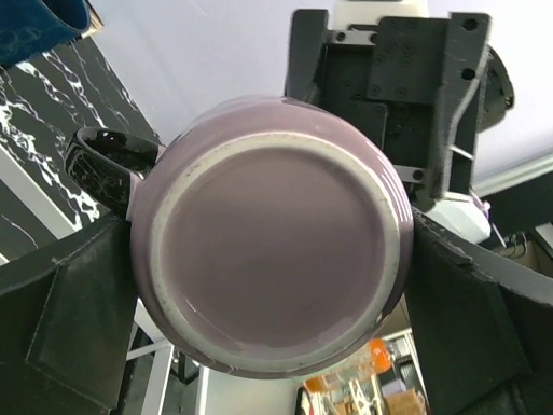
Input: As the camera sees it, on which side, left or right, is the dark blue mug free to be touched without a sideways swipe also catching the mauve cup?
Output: left
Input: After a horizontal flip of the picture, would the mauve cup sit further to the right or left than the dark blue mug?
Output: left
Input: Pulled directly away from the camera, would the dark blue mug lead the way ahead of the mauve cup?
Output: yes
